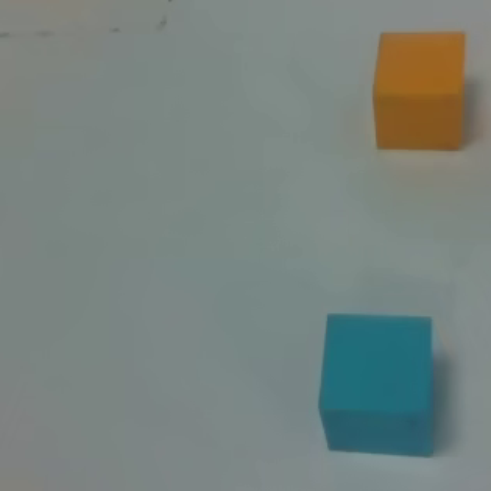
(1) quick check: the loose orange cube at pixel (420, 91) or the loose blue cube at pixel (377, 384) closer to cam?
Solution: loose blue cube
